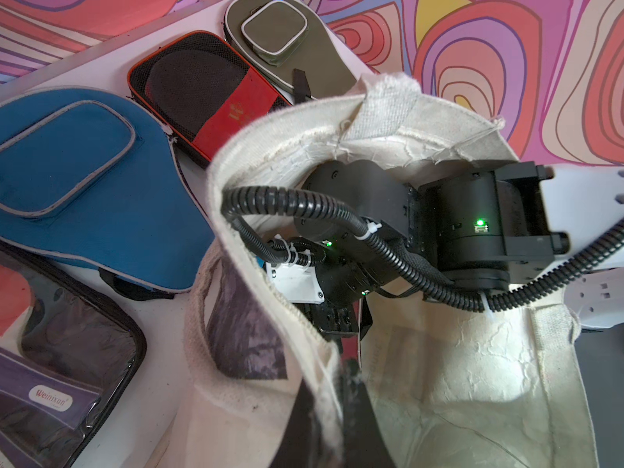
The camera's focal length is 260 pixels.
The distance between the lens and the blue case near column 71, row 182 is 29.1 cm.
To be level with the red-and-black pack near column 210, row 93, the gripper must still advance 37.5 cm.
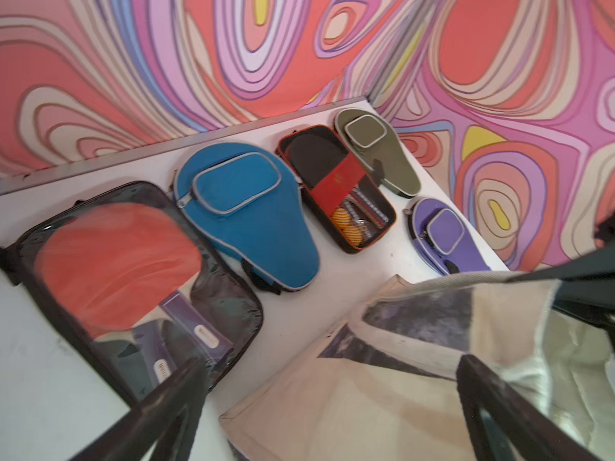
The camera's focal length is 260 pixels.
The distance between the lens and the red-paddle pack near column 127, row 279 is 32.4 cm.
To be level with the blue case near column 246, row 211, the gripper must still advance 33.4 cm.
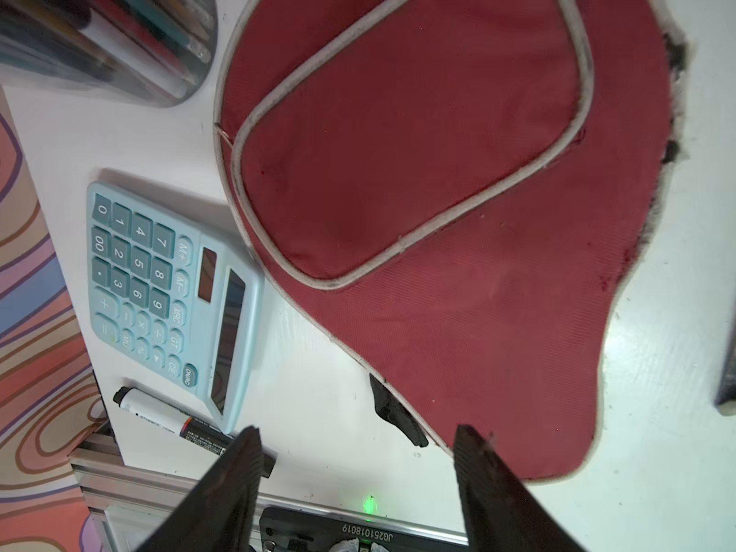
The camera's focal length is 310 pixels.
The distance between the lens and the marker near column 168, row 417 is 26.4 cm.
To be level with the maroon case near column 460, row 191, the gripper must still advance 10.0 cm.
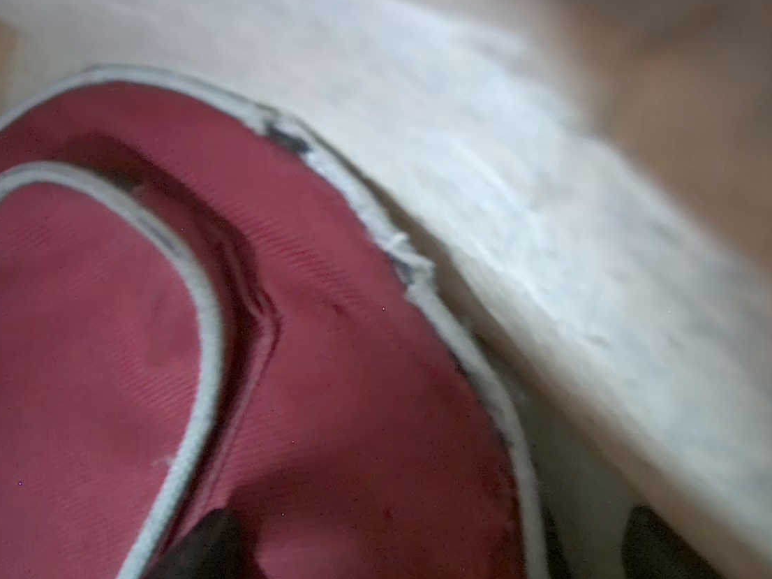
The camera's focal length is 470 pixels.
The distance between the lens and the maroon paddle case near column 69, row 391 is 10.2 cm.
